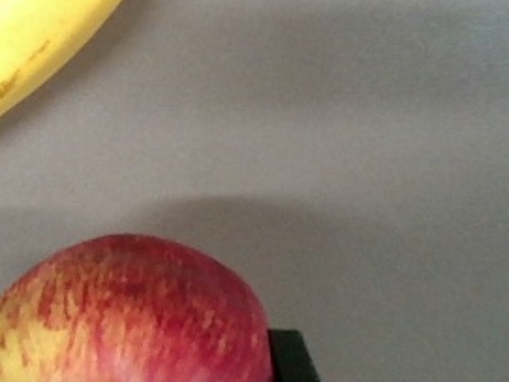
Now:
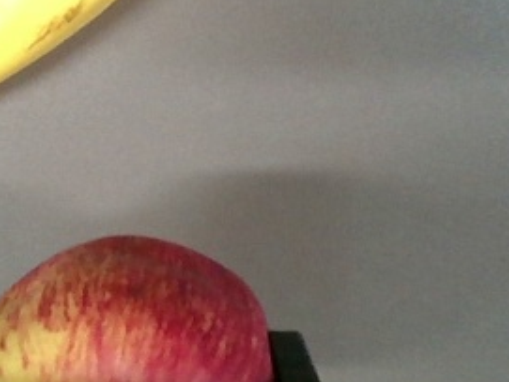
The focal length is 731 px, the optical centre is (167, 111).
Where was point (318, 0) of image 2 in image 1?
[294, 65]
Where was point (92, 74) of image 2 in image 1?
[38, 150]
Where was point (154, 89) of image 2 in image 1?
[109, 167]
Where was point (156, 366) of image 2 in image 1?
moved
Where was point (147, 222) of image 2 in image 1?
hidden
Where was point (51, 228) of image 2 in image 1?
out of view
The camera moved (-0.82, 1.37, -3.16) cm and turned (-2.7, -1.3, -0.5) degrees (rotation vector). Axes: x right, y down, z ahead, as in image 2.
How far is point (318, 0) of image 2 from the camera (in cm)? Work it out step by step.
Match in image 1: (294, 65)
Lens distortion: small
With the camera's turn undone = (294, 65) rotated by (2.7, 1.3, 0.5) degrees = (312, 31)
Shift in y = 31 - 0 = 31 px
Pixels from centre = 31 - 111 = -80 px
Depth = (focal length · move down - pixels from centre · move ahead) / shift = (731 · 1.37 - (-80) · (-3.16)) / 31 = (1001.47 - 252.8) / 31 = 748.67 / 31 = 24.2 cm
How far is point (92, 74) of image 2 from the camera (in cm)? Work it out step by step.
Match in image 1: (38, 150)
Lens distortion: small
With the camera's turn undone = (38, 150) rotated by (2.7, 1.3, 0.5) degrees = (55, 114)
Shift in y = 114 - 74 = 40 px
Pixels from centre = 114 - 111 = 3 px
Depth = (focal length · move down - pixels from centre · move ahead) / shift = (731 · 1.37 - 3 · (-3.16)) / 40 = (1001.47 - (-9.48)) / 40 = 1010.95 / 40 = 25.3 cm
